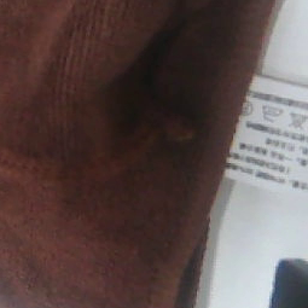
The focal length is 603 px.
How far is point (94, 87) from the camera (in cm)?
14.0
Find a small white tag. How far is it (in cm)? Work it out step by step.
Location: (296, 135)
Edge pixels: (276, 188), (302, 85)
Span in the image = √((302 − 276)² + (188 − 85)²) = 106 px
Real span ≈ 2.5 cm
Distance = focal length × real span ÷ span in the image = 603 × 2.5 ÷ 106 = 14.2 cm
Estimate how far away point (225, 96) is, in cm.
14.0
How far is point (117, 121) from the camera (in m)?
0.147
